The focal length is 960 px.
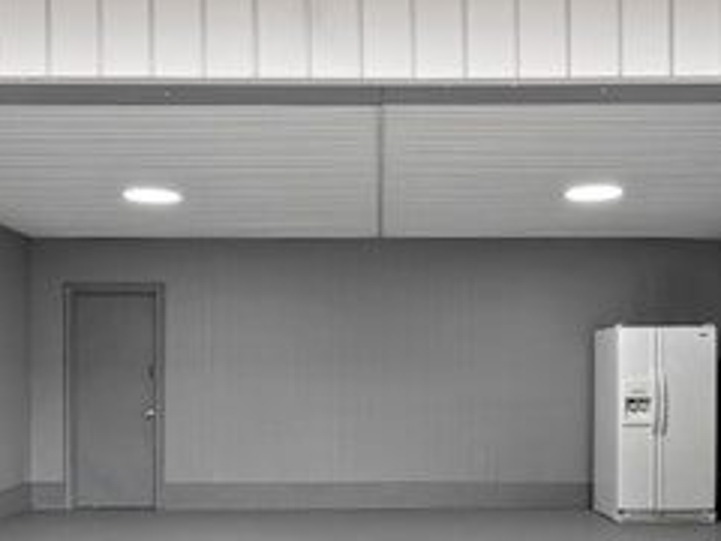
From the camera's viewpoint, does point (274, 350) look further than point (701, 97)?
Yes

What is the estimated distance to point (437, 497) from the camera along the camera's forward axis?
8411 millimetres

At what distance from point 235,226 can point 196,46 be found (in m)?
5.37

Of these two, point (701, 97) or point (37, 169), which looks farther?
point (37, 169)

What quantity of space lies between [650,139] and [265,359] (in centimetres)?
446

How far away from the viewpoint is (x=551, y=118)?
4800mm

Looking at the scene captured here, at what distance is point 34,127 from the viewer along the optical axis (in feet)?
16.4

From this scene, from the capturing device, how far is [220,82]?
2.56m

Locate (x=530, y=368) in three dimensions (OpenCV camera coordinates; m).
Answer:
(1.54, 0.89, 8.52)

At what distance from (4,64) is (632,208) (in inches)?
210

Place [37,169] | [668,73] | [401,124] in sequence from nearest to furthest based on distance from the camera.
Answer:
[668,73]
[401,124]
[37,169]

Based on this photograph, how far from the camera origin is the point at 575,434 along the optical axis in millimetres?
8407

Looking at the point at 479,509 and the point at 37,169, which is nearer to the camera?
the point at 37,169

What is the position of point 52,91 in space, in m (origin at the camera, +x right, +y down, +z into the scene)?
(-0.80, -0.46, 2.63)

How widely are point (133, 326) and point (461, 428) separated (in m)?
3.08

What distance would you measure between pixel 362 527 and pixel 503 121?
3770 mm

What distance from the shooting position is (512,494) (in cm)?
838

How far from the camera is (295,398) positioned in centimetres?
856

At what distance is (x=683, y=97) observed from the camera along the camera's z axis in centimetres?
260

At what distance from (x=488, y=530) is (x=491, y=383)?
66.5 inches

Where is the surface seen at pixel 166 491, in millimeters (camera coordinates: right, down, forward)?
(-1717, 1981, 8450)

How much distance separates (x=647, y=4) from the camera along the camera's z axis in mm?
2500

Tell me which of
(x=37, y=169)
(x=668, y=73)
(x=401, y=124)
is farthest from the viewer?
(x=37, y=169)
